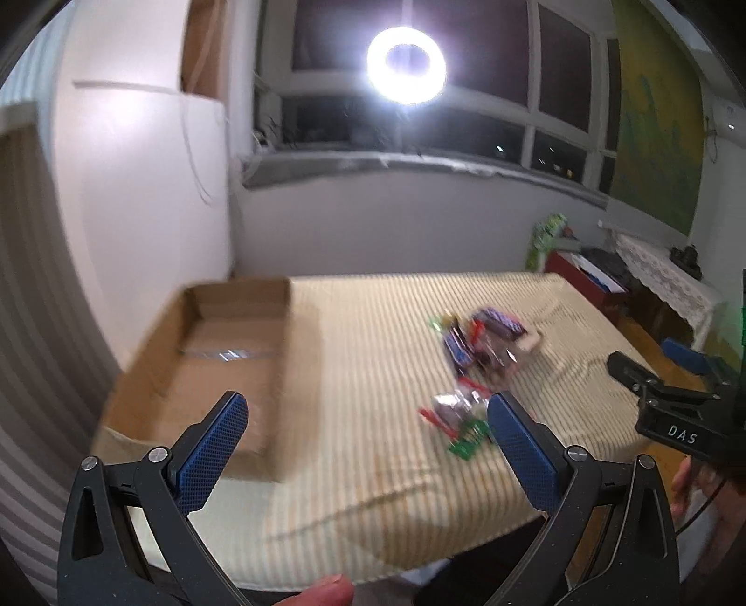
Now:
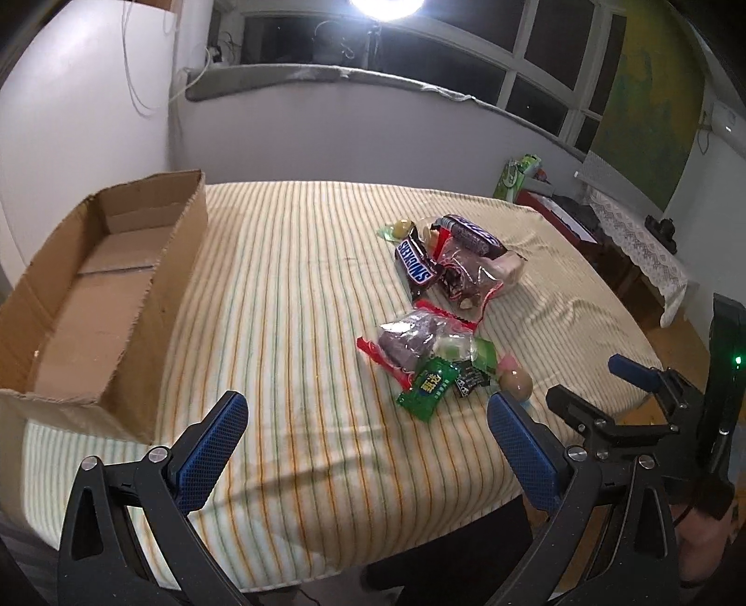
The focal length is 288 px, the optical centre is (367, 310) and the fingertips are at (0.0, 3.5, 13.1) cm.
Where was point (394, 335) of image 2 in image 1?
[445, 405]
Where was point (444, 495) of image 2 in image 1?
[480, 508]
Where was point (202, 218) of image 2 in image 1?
[293, 317]
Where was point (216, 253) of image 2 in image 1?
[305, 344]
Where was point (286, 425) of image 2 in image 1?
[374, 467]
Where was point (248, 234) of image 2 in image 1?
[328, 328]
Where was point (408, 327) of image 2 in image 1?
[454, 399]
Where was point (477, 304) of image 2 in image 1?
[504, 377]
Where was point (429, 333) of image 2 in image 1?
[469, 402]
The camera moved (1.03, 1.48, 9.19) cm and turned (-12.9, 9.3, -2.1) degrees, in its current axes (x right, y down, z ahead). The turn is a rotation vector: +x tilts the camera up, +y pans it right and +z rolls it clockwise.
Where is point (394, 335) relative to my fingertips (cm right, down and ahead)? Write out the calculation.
In image 1: (445, 405)
Lens distortion: small
Corrected for the turn = (445, 405) rotated by (12.9, -9.3, 2.1) degrees = (392, 337)
Shift in x = 392 − 394 = -2 px, too small to triangulate
Depth ≈ 17.5 cm
Right of the camera = (x − centre x) × depth / focal length = (394 − 367) × 17.5 / 288 = 1.6 cm
Down from the camera = (y − centre y) × depth / focal length = (335 − 310) × 17.5 / 288 = 1.5 cm
Offset = (right, down, depth) − fingertips = (1.6, 1.5, 17.5) − (0.0, 3.5, 13.1) = (1.6, -2.0, 4.4) cm
Between the fingers? no
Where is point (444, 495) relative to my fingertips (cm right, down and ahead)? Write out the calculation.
In image 1: (480, 508)
Lens distortion: too large to triangulate
Depth ≈ 13.5 cm
Right of the camera ≈ 4.4 cm
Down from the camera ≈ 10.6 cm
Offset = (right, down, depth) − fingertips = (4.4, 10.6, 13.5) − (0.0, 3.5, 13.1) = (4.4, 7.1, 0.4) cm
Between the fingers? no
